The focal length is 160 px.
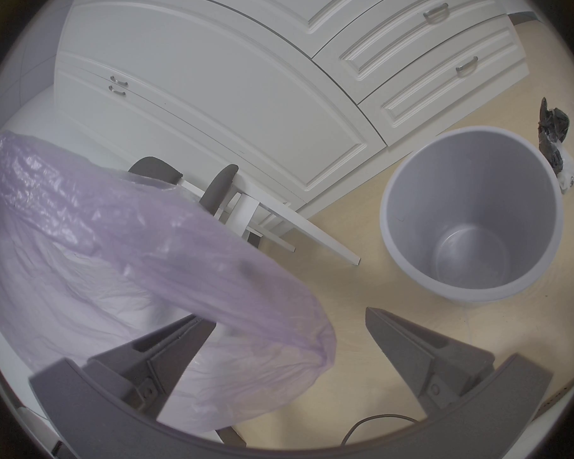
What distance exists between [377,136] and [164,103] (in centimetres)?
75.1

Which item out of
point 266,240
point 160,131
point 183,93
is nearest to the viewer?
point 183,93

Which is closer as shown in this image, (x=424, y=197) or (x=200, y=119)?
(x=424, y=197)

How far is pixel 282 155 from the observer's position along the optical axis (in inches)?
22.15

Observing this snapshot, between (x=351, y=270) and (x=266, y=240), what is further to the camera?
(x=266, y=240)

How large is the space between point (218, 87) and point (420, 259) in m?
0.676

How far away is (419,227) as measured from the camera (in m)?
0.247

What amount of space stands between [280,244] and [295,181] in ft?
0.991

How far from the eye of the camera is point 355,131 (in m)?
0.454

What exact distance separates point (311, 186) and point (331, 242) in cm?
32.5

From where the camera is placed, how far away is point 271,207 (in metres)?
0.333

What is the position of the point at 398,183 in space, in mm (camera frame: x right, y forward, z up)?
(168, 212, 70)

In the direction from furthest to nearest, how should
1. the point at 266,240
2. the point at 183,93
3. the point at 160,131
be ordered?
1. the point at 266,240
2. the point at 160,131
3. the point at 183,93

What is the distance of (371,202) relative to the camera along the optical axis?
53.9 centimetres

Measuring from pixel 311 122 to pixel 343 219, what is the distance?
0.369 m

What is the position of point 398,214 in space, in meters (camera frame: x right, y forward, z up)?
(0.166, 0.216, 0.022)

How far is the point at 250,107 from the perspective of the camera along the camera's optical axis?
1.413ft

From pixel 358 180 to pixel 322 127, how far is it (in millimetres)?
260

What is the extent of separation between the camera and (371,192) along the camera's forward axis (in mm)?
562

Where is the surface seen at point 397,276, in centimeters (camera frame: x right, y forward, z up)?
(27.6, 35.3, -11.7)

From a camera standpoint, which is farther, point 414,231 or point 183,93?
point 183,93

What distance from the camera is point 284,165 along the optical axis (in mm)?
595

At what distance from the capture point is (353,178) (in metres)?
0.607
